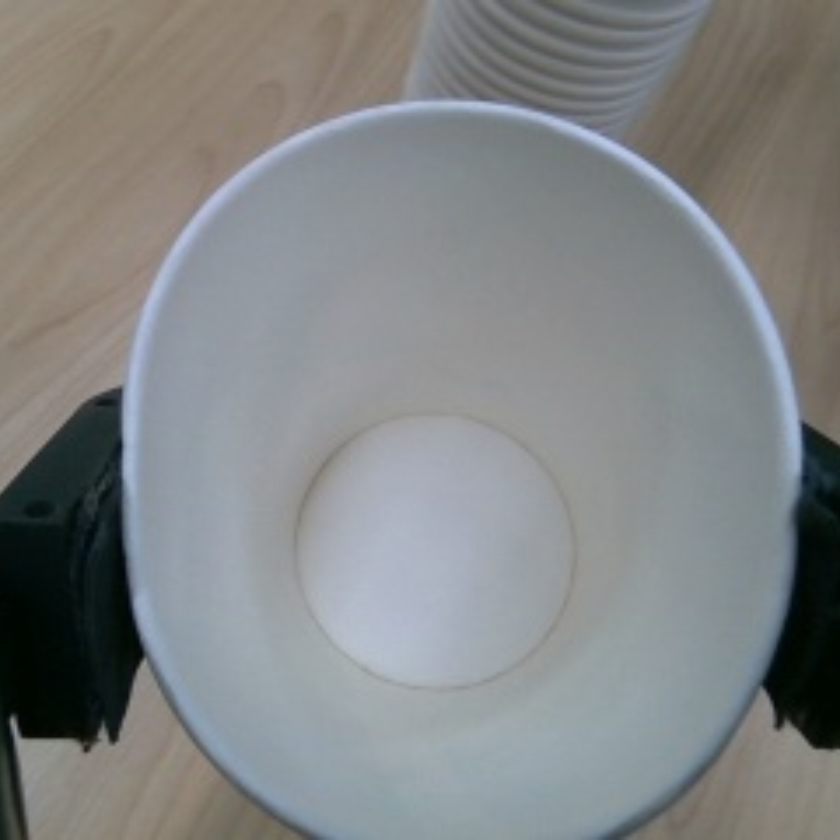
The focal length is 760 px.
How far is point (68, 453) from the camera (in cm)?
8.1
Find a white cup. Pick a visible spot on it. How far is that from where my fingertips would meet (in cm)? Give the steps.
Where the fingertips would meet: pixel (410, 434), depth ≈ 11.2 cm
White cup: pixel (463, 456), depth ≈ 13.2 cm
Ahead = object depth − fingertip depth = 13.2 − 11.2 = 2.0 cm
Right of the fingertips ≈ 1.1 cm
Down from the fingertips ≈ 0.4 cm
Total distance = √(ahead² + right² + down²) = √(2.0² + 1.1² + 0.4²) = 2.3 cm
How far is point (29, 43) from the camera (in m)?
0.273
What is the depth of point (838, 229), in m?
0.298
